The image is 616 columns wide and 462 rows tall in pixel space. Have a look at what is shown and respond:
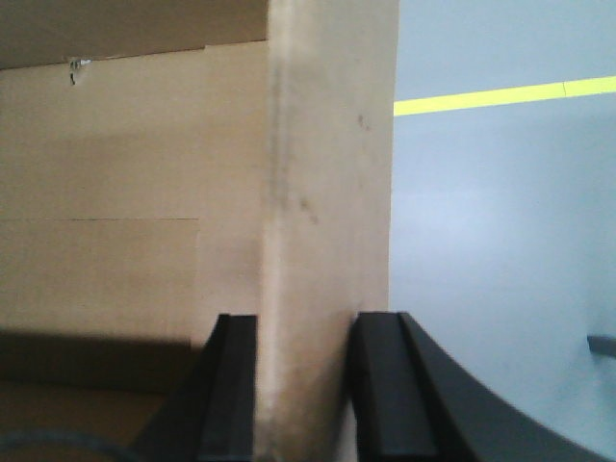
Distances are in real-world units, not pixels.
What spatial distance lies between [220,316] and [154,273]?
251 millimetres

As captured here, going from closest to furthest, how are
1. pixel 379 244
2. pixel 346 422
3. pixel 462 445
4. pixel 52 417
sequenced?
pixel 462 445, pixel 346 422, pixel 379 244, pixel 52 417

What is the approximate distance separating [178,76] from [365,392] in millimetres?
313

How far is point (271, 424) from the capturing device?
0.07 m

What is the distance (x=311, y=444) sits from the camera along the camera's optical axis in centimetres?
8.2

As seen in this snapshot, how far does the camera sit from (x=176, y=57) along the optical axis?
35.0cm

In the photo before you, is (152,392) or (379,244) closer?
(379,244)

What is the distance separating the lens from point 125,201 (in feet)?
1.17

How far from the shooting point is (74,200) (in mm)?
373

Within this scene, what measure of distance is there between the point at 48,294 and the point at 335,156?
1.109 feet

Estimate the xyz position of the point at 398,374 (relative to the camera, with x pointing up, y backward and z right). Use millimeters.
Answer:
(-28, -85, 16)

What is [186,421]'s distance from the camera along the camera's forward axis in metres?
0.07

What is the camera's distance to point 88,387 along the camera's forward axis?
0.35 m

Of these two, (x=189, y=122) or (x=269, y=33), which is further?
(x=189, y=122)

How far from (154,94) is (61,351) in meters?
0.20

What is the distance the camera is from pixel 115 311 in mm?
342

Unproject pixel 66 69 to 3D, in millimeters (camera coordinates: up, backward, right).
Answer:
(117, -384, -192)

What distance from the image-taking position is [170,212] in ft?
1.14

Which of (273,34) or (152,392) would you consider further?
(152,392)

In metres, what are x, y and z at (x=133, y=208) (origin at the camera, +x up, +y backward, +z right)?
(0.005, -0.355, -0.129)

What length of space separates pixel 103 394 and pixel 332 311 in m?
0.31

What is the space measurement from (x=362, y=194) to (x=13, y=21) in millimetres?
293

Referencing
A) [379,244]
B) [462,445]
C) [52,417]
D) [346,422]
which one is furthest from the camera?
[52,417]
